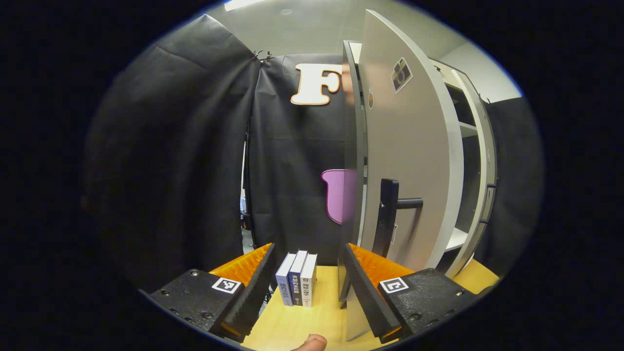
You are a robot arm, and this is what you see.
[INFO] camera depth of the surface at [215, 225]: 51 centimetres
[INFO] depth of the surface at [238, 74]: 50 centimetres
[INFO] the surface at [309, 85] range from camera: 61 centimetres
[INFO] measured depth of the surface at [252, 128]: 64 centimetres
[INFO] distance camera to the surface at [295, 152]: 67 centimetres
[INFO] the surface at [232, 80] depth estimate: 48 centimetres
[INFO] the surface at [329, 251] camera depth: 71 centimetres
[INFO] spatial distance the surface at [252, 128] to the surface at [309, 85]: 35 centimetres
